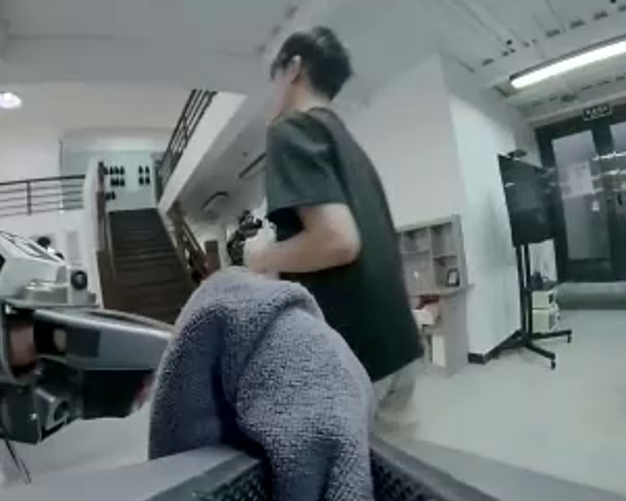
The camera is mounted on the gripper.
**What distance separates the spot at pixel (464,402) from the camera? In m, please. Leave out the unit.**
1.95

**The spot at pixel (462,109) to the spot at pixel (464,402), how far? In m, please. Leave out the unit.**
2.64

**Please tell me the depth of the spot at pixel (514,321) as seen from the camera. In m, please. Leave out the unit.**
3.01

**Depth estimate for the spot at pixel (462,109), please. In m, please. Leave out the unit.**
2.80

**In this picture, how far from the camera is the spot at pixel (606,256)? In m, please. Leave out the unit.**
3.57

**Please determine how far apart the spot at pixel (606,256) and the spot at pixel (608,410) are. In m, please. Leave out the unit.**
3.44

**Give the range difference of the spot at pixel (439,11) relative to the spot at pixel (452,431). In m, please. Leave out the unit.**
0.58

